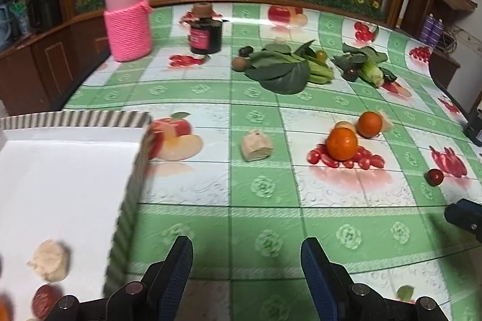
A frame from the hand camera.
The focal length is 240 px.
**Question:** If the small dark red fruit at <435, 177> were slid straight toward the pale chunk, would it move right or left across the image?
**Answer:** Left.

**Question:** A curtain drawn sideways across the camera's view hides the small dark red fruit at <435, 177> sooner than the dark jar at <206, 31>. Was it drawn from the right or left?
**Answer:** Right.

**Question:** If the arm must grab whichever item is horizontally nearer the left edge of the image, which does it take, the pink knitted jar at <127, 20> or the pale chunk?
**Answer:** The pink knitted jar.

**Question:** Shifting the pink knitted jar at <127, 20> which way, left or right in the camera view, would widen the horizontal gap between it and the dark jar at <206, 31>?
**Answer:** Left.

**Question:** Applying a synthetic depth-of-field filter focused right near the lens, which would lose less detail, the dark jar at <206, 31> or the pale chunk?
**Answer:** The pale chunk.

